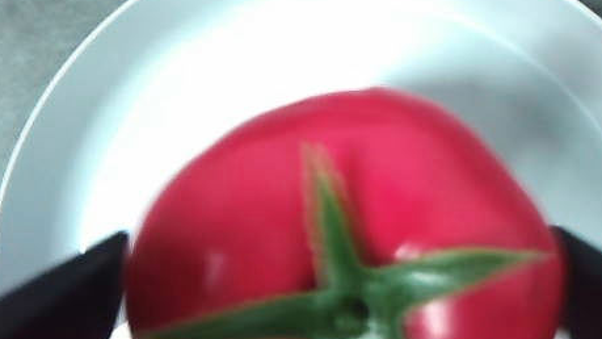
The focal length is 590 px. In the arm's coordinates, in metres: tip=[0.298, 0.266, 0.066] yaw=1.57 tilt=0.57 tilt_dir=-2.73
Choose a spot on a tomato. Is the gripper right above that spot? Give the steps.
Tomato: pixel (341, 225)
Where the gripper would land: (343, 246)
Error right in the picture: about 0.008 m
Error up in the picture: about 0.007 m
Picture right, in the arm's axes = (cos(yaw), sin(yaw)) = (cos(1.57), sin(1.57)) = (0.001, 1.000)
Picture up, in the arm's axes = (-sin(yaw), cos(yaw)) = (-1.000, 0.001)
Move = error right * picture right + error up * picture up = 0.008 * (0.001, 1.000) + 0.007 * (-1.000, 0.001) = (-0.007, 0.008) m
New position = tip + move = (0.298, 0.266) + (-0.007, 0.008) = (0.291, 0.274) m
Distance to move = sqrt((-0.007)^2 + 0.008^2) = 0.011 m
Lined up (within 0.02 m)? 0.011 < 0.02, so yes
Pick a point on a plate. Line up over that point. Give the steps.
Plate: pixel (303, 0)
Where the gripper would land: (343, 246)
Error right in the picture: about -0.018 m
Error up in the picture: about 0.063 m
Picture right, in the arm's axes = (cos(yaw), sin(yaw)) = (cos(1.57), sin(1.57)) = (0.001, 1.000)
Picture up, in the arm's axes = (-sin(yaw), cos(yaw)) = (-1.000, 0.001)
Move = error right * picture right + error up * picture up = -0.018 * (0.001, 1.000) + 0.063 * (-1.000, 0.001) = (-0.063, -0.018) m
New position = tip + move = (0.298, 0.266) + (-0.063, -0.018) = (0.235, 0.248) m
Distance to move = sqrt((-0.063)^2 + (-0.018)^2) = 0.066 m
Already lined up (within 0.02 m)? 0.066 >= 0.02, so no
